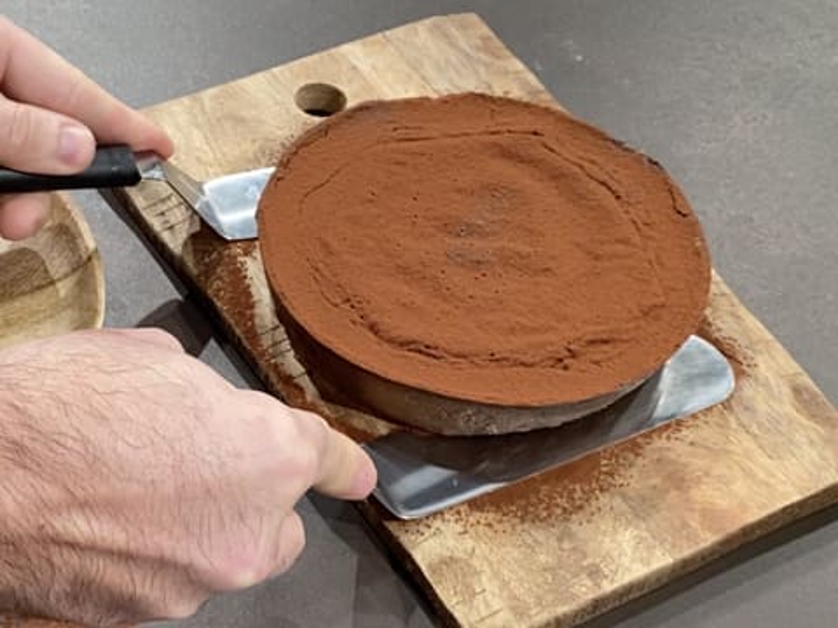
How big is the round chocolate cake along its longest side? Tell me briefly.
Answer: About 20.5 centimeters.
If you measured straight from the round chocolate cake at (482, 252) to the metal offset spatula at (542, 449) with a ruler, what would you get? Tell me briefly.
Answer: That's roughly 9.3 centimeters.
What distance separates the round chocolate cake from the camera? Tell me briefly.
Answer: The camera is 93.6 centimeters from the round chocolate cake.
